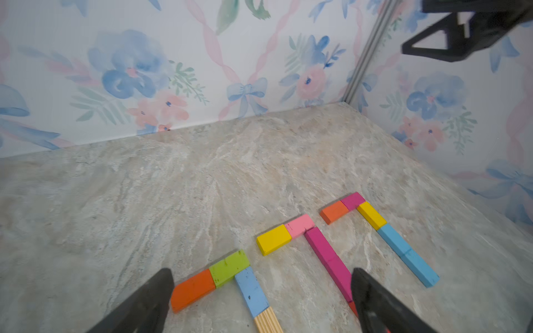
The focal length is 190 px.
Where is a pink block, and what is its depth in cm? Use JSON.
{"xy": [300, 224], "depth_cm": 37.2}
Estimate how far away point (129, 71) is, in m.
0.418
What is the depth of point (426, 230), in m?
0.428
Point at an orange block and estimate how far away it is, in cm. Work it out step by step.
Location: (198, 286)
Opposite edges: (185, 281), (196, 300)
Size in the image = √((196 - 185)² + (300 - 281)²) = 22 px
True size ≈ 3.0 cm
Depth = focal length × true size / size in the image = 190 × 3.0 / 22 = 25.9 cm
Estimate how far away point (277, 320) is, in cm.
26.4
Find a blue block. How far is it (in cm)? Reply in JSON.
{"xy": [256, 300], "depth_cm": 27.7}
